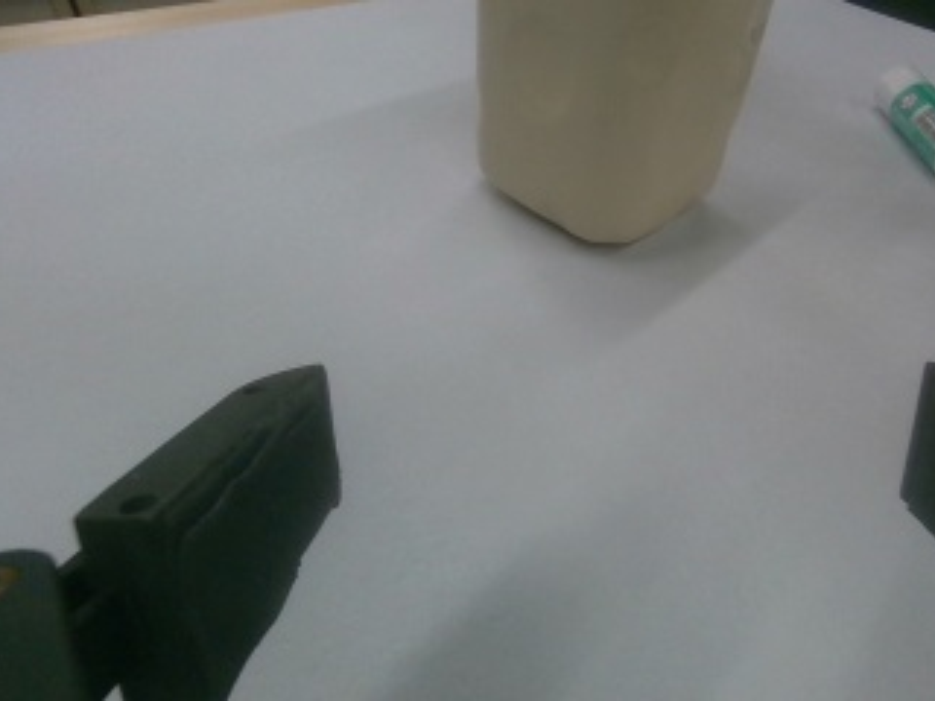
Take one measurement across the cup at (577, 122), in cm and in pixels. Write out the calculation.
True size: about 9.3 cm
Endpoints: (480, 122), (731, 122)
Size in pixels = 731 - 480 = 251 px
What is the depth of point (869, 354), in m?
0.22
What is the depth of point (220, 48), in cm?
33.2
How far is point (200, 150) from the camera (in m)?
0.26
